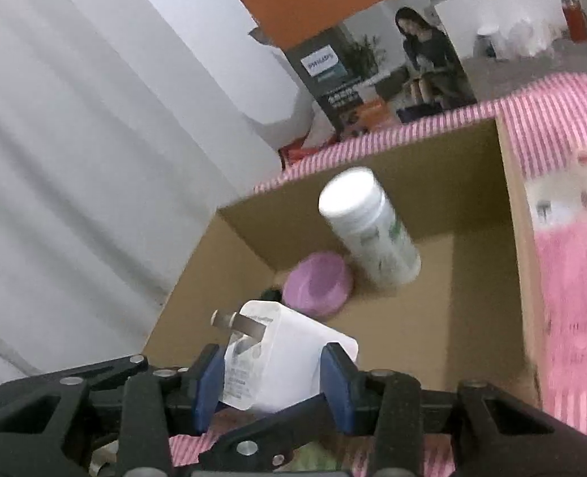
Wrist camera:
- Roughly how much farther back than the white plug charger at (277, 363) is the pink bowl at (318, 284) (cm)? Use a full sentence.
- Relative to the white plug charger at (277, 363), the pink bowl at (318, 284) is further back by 31.0 centimetres.
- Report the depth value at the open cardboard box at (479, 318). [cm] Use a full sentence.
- The open cardboard box at (479, 318) has a depth from the camera of 32.2 centimetres.
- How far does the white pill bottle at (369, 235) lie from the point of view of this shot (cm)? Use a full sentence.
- In this image, the depth of the white pill bottle at (369, 235) is roughly 35.9 centimetres.
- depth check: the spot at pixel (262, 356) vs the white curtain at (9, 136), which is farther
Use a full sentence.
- Comparing the spot at pixel (262, 356) with the white curtain at (9, 136), the object at greater depth is the white curtain at (9, 136).
